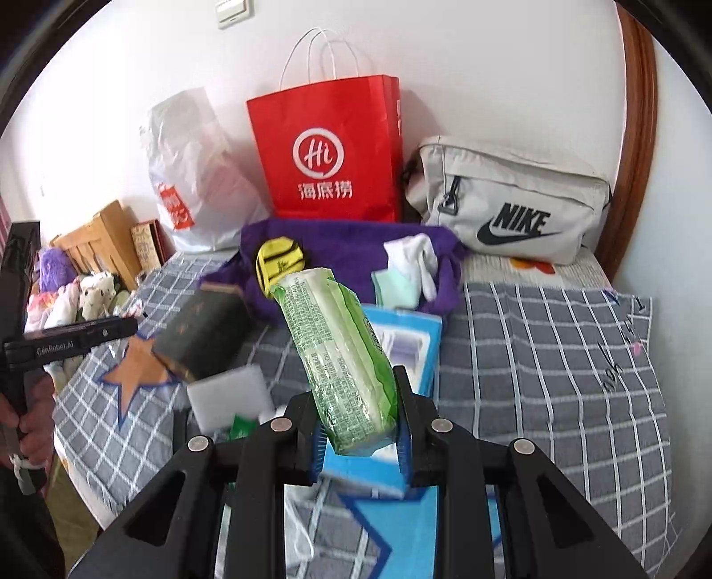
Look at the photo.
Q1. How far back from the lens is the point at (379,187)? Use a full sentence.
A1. Seen from the camera, the point at (379,187) lies at a depth of 40.4 cm.

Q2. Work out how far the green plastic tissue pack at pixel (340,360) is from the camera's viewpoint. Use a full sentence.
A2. The green plastic tissue pack at pixel (340,360) is at a depth of 9.5 cm.

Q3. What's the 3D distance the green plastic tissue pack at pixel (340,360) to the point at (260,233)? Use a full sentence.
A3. The distance of the green plastic tissue pack at pixel (340,360) from the point at (260,233) is about 43.4 cm.

